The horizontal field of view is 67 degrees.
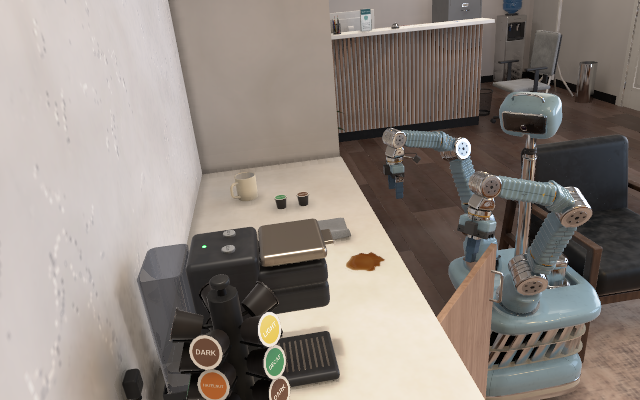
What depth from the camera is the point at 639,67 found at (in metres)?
5.43

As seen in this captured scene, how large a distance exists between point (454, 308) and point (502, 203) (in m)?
2.68

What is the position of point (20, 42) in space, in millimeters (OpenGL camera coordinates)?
(-380, 200, -615)

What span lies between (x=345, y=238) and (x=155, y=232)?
22.76 inches

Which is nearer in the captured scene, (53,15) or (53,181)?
(53,181)

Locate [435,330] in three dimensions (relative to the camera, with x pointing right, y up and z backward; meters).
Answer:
(0.257, -0.290, -1.076)

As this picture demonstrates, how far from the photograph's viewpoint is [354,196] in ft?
5.84

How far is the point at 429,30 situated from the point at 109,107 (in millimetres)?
4692

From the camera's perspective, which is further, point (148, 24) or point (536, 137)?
point (536, 137)

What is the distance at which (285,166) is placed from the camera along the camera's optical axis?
214.0 centimetres

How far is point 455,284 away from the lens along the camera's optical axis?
2.06 metres

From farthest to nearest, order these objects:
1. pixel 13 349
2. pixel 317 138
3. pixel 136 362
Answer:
pixel 317 138
pixel 136 362
pixel 13 349

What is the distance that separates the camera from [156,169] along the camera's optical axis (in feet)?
4.17

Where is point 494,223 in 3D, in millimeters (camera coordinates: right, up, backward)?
(501, -67, -1391)

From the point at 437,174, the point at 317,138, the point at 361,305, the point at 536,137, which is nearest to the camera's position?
the point at 361,305

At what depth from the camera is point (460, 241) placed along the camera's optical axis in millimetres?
3217

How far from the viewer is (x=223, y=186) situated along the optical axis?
6.505 feet

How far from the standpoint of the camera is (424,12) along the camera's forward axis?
7.06 meters

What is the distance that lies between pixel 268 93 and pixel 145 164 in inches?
38.42

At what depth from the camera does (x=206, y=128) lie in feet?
6.78

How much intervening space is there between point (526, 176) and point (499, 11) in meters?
6.36

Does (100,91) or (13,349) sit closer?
(13,349)

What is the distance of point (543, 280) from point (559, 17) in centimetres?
558.3
